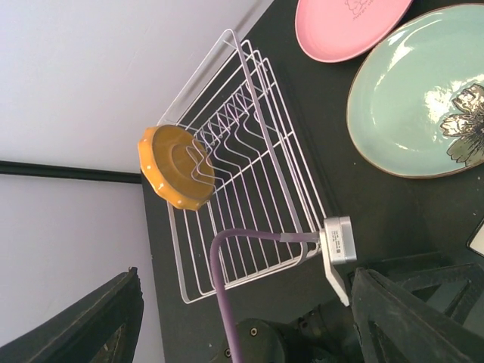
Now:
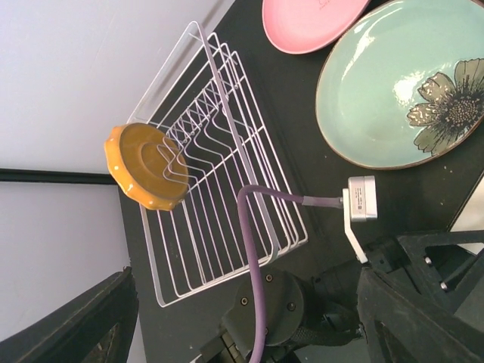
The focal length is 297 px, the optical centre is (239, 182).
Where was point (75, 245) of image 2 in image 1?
[101, 240]
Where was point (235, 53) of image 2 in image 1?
[266, 60]
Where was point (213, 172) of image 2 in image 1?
[240, 175]
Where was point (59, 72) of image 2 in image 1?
[97, 74]
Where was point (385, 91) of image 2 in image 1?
[418, 100]
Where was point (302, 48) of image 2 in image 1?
[334, 57]
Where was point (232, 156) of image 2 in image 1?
[260, 159]
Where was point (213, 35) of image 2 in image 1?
[246, 42]
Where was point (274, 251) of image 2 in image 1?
[304, 252]
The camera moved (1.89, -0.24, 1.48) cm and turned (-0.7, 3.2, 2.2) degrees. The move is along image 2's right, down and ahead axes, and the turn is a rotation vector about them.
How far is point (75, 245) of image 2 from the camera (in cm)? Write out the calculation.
Same point in image 1: (101, 240)
Lens distortion: small
With the camera's turn undone = (101, 240) rotated by (0.7, -3.2, -2.2) degrees = (83, 244)
Parallax in x = 83 - 75 = 8 px, too small to triangulate
Estimated depth ~ 88.9 cm
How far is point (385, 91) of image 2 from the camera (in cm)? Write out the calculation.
Same point in image 1: (418, 100)
Lens distortion: small
With the camera's turn undone = (418, 100) rotated by (0.7, -3.2, -2.2) degrees = (393, 92)
Parallax in x = 393 - 385 = 8 px, too small to triangulate
Estimated depth ~ 35.8 cm
